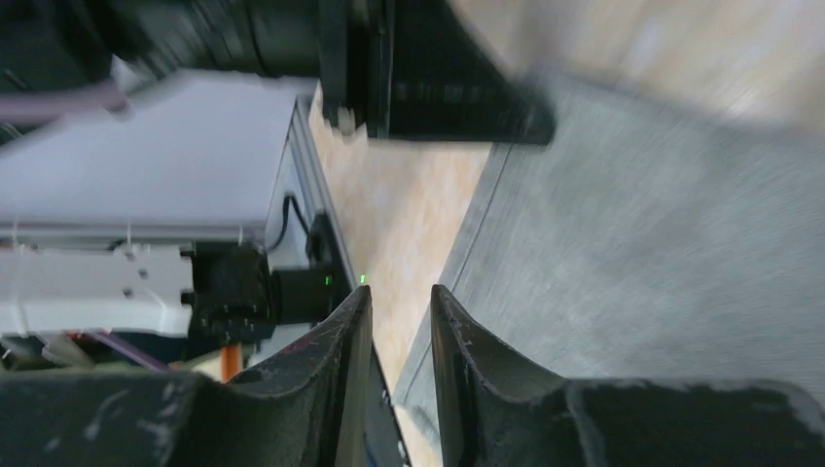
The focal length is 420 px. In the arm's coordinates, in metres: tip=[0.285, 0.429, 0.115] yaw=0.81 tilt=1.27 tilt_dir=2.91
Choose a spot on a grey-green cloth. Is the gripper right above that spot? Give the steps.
Grey-green cloth: pixel (637, 260)
Going straight down, the gripper lands at: (570, 291)
Gap right in the image ≈ 0.034 m
Gap up in the image ≈ 0.014 m
Image right, in the arm's axes = (cos(yaw), sin(yaw)) = (cos(0.81), sin(0.81)) = (0.689, 0.724)
Image up, in the arm's axes = (-sin(yaw), cos(yaw)) = (-0.724, 0.689)
Move = gap right * image right + gap up * image up = 0.034 * (0.689, 0.724) + 0.014 * (-0.724, 0.689) = (0.013, 0.034) m
Goal = tip + move = (0.285, 0.429) + (0.013, 0.034) = (0.298, 0.463) m
Distance to move = sqrt(0.013^2 + 0.034^2) = 0.036 m
Lined up (within 0.02 m)? 0.036 >= 0.02, so no
